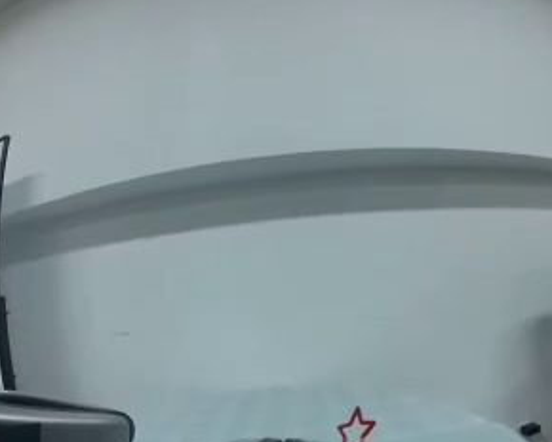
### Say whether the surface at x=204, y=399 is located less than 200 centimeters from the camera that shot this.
yep

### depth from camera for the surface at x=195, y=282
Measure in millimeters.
The surface at x=195, y=282 sits about 961 millimeters away.

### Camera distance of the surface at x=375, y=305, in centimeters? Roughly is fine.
91 centimeters or so.

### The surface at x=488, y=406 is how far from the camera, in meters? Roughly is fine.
About 0.79 meters from the camera.

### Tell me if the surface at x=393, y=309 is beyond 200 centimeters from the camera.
nope

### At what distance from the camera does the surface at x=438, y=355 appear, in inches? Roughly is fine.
That's 34 inches.

